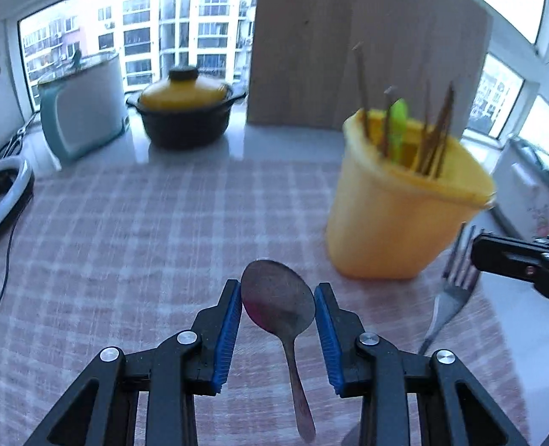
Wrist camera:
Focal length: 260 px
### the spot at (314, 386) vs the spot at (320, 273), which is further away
The spot at (320, 273)

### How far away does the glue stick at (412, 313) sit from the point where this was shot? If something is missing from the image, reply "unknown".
unknown

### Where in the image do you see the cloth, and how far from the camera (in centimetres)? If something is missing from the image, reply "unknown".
(127, 231), 25.3 centimeters

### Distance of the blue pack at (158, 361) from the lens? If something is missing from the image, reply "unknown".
unknown

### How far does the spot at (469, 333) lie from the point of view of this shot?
Approximately 19.9 centimeters

